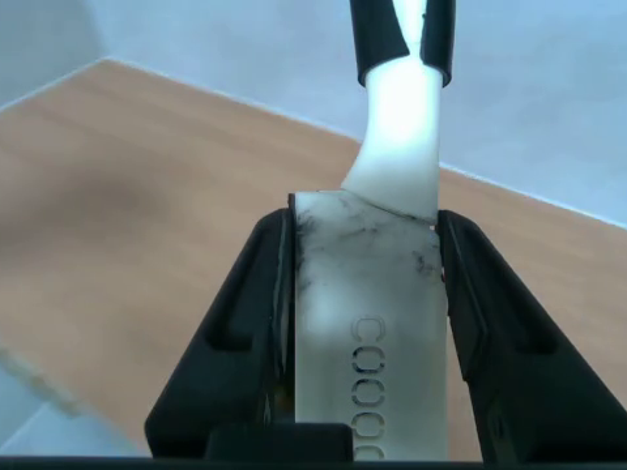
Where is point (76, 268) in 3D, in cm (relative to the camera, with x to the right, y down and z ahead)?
(-34.4, 4.8, 63.8)

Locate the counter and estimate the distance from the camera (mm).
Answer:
(114, 196), 754 mm

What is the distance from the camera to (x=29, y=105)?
931mm

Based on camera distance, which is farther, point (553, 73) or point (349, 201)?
point (553, 73)

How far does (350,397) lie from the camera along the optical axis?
4.37 inches

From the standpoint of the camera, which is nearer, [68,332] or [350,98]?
[68,332]

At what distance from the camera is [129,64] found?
41.41 inches

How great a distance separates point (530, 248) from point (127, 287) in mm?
601

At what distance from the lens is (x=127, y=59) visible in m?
1.040

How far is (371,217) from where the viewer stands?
0.127m

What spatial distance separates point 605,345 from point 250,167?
24.73 inches

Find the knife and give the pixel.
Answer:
[376,340]

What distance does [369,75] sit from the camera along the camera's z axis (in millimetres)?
139

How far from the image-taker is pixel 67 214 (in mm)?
723

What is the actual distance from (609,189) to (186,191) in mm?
690

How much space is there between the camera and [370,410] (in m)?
0.111

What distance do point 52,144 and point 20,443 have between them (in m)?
0.868

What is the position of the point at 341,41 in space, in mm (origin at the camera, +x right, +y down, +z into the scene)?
(47, -323, 710)

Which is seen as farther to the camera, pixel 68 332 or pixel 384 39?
pixel 68 332
